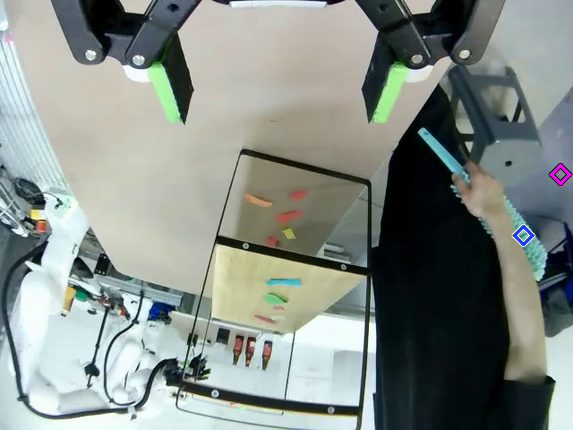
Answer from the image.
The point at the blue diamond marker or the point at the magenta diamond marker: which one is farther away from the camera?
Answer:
the point at the magenta diamond marker
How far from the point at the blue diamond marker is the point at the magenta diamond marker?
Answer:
62 inches
